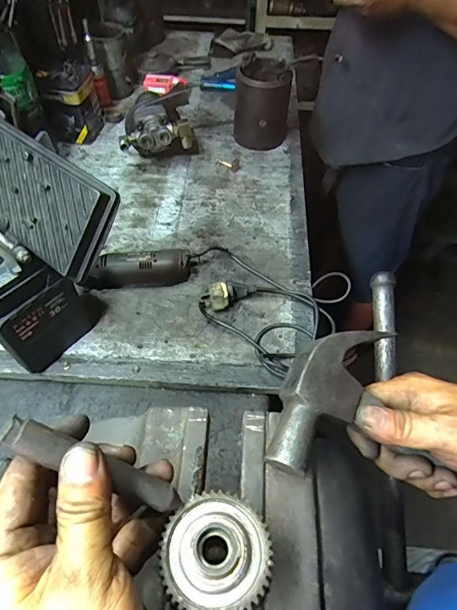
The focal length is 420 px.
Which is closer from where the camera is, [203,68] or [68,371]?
[68,371]

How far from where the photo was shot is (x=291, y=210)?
2.626 feet

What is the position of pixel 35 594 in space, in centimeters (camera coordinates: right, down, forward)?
(-8.3, 12.4, 17.9)

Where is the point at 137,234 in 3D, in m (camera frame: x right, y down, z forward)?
(-0.163, -0.127, 0.753)

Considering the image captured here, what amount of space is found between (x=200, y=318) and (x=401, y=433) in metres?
0.405

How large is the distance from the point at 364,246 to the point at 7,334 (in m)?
0.872

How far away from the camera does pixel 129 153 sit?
889 millimetres

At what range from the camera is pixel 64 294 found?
543mm

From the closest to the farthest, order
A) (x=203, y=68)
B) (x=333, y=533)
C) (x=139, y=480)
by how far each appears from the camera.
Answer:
(x=139, y=480), (x=333, y=533), (x=203, y=68)

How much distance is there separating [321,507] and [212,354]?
13.80 inches

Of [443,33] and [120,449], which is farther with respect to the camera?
[443,33]

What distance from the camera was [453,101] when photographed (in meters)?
0.806

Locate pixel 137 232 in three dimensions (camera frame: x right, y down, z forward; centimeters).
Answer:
(-16.5, -13.1, 75.6)

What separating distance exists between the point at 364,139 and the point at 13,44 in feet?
2.226

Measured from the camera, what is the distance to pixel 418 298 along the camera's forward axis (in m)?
1.675

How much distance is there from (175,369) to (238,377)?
9.0 cm

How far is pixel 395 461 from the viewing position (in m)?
0.311

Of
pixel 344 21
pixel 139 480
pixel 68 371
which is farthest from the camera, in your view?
pixel 344 21

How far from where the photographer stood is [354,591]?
0.263 meters

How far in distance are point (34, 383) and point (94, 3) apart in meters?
1.052

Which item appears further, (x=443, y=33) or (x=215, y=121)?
(x=215, y=121)

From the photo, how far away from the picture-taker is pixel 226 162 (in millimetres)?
872

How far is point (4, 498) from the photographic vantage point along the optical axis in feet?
0.665
